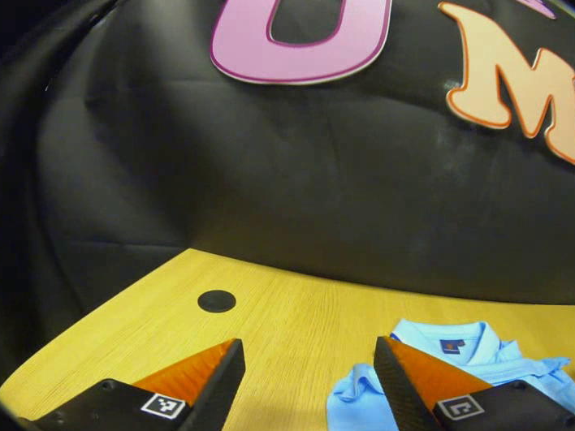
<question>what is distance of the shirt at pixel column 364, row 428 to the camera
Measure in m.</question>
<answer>0.150 m</answer>
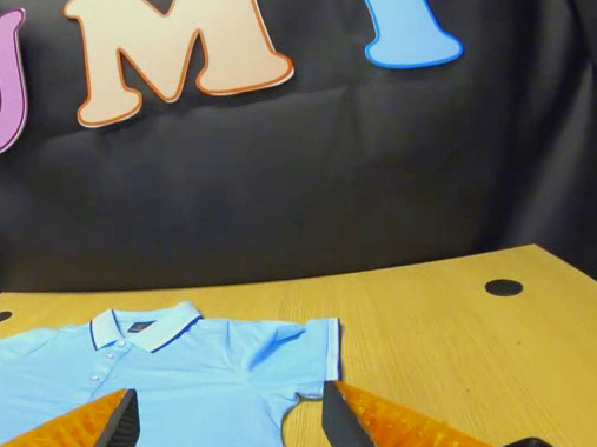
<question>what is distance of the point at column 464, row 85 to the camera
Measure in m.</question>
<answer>0.529 m</answer>
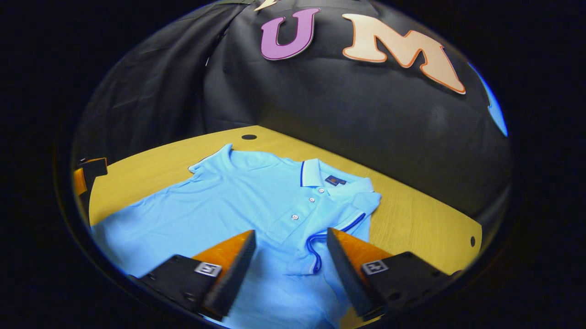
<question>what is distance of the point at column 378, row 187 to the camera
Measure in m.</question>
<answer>0.298 m</answer>
